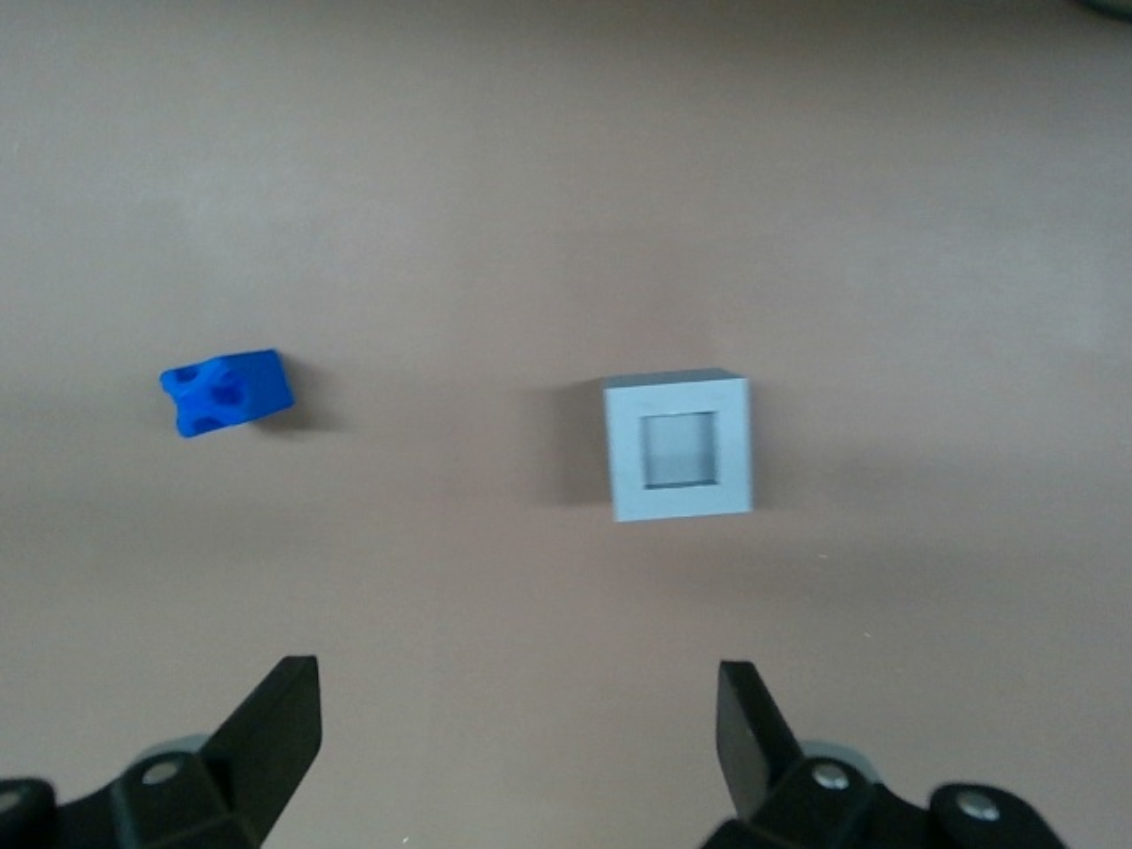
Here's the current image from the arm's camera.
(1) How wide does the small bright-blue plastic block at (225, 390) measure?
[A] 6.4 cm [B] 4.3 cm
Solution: B
